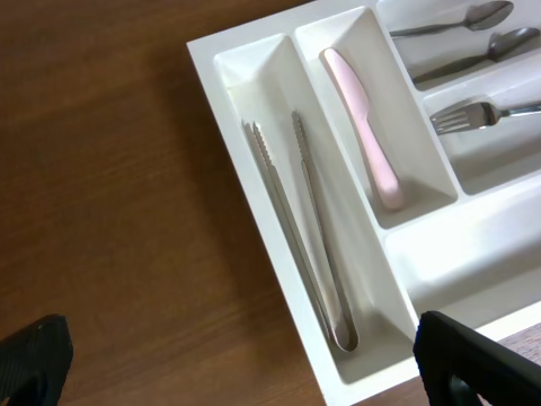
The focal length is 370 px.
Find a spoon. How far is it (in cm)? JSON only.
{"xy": [478, 18], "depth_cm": 38.6}
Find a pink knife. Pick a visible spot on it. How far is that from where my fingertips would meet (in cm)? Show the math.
Where the fingertips would meet: at (241, 333), depth ≈ 9.5 cm
Pink knife: at (348, 85), depth ≈ 37.1 cm
Forward = object depth - fingertip depth = 37.1 - 9.5 = 27.6 cm
Right of the fingertips ≈ 10.6 cm
Down from the fingertips ≈ -15.4 cm
Total distance = √(forward² + right² + down²) = √(27.6² + 10.6² + (-15.4)²) = 33.3 cm
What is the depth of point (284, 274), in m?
0.299
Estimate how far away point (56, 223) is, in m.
0.349
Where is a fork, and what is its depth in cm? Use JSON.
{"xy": [476, 116], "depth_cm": 36.3}
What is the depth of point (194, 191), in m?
0.358
